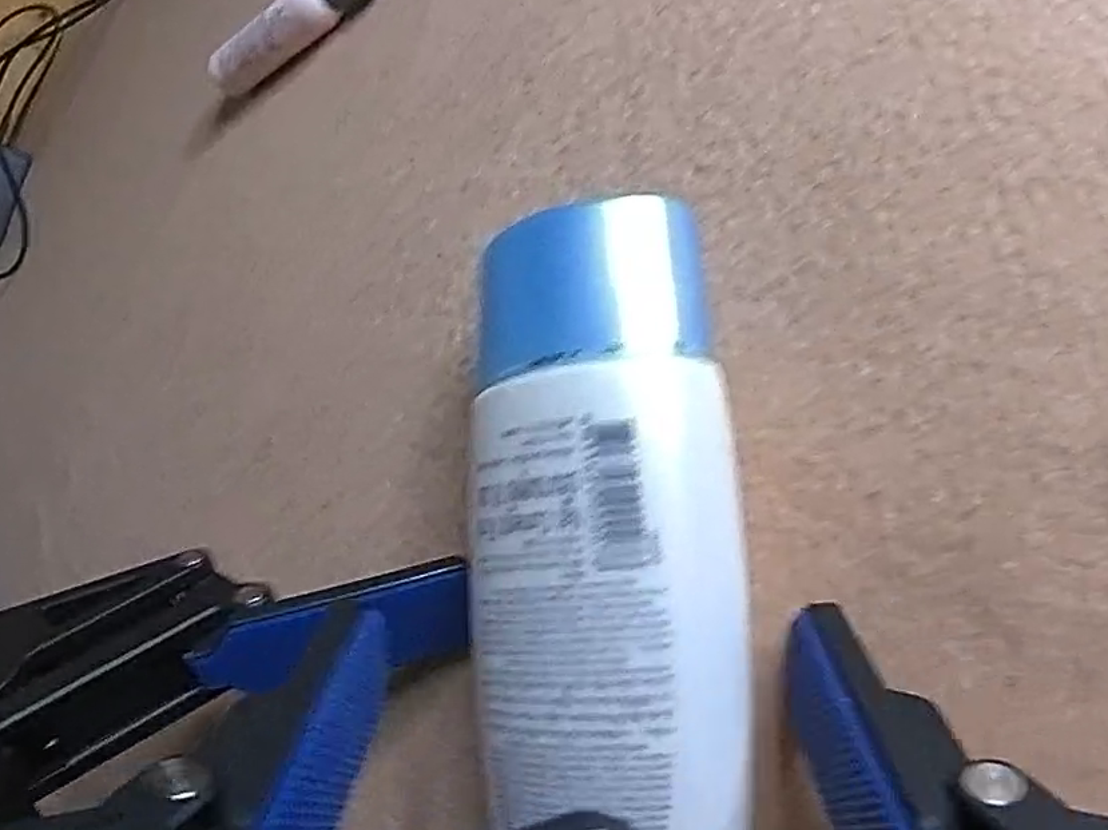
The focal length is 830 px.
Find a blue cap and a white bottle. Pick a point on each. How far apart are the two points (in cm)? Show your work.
Blue cap: pixel (580, 282), depth: about 12.2 cm
White bottle: pixel (611, 578), depth: about 11.1 cm
Difference in the image plane: about 4.2 cm
Depth difference = 12.2 - 11.1 = 1.1 cm
Straight-line distance = sqrt(difference in the image plane^2 + depth difference^2) = sqrt(4.2^2 + 1.1^2) = 4.3 cm
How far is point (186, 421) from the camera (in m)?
0.24
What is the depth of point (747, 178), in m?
0.15
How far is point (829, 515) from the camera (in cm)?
12.6
